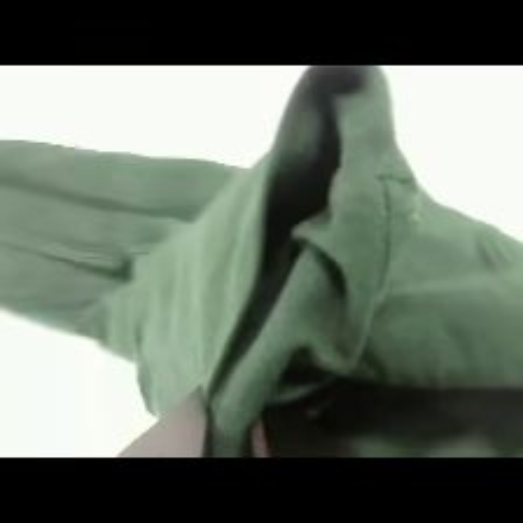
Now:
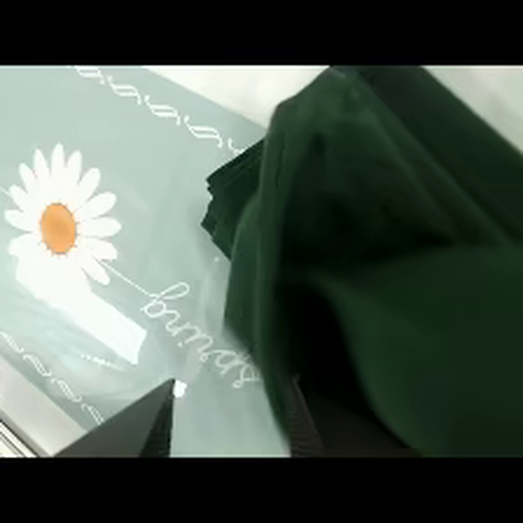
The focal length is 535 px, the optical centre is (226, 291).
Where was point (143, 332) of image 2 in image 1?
out of view
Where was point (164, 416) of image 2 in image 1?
on the gripper
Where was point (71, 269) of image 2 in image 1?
out of view
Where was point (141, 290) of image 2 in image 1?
out of view
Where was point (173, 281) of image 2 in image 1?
out of view
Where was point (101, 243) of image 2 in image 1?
out of view
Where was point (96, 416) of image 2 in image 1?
out of view
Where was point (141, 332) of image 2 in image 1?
out of view
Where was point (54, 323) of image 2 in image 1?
out of view
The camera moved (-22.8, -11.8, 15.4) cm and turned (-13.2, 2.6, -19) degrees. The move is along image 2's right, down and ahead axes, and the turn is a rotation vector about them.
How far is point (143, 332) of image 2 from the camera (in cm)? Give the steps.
Same point in image 1: out of view, so can't triangulate
Estimated depth ≈ 39.8 cm
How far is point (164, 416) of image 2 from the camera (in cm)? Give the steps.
Same point in image 1: it moves with the camera, so can't triangulate
Estimated depth ≈ 17.1 cm
